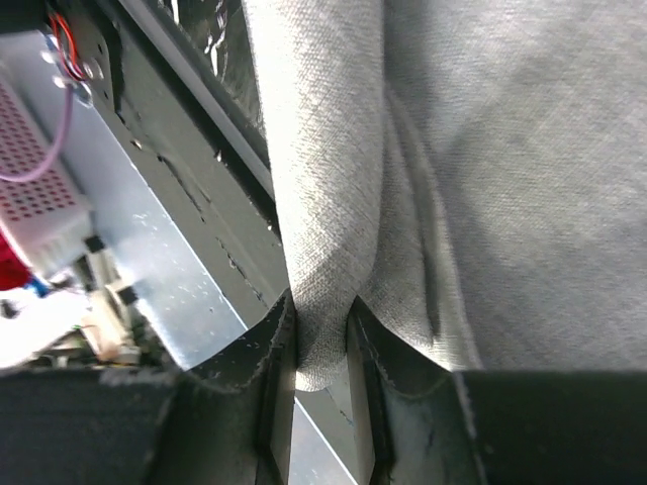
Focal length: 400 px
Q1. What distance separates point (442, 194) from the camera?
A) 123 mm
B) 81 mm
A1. A

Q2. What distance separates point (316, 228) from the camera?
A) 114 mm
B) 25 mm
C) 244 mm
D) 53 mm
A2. A

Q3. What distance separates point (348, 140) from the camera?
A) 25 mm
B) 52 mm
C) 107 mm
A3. C

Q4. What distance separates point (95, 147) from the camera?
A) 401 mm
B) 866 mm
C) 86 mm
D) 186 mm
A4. A

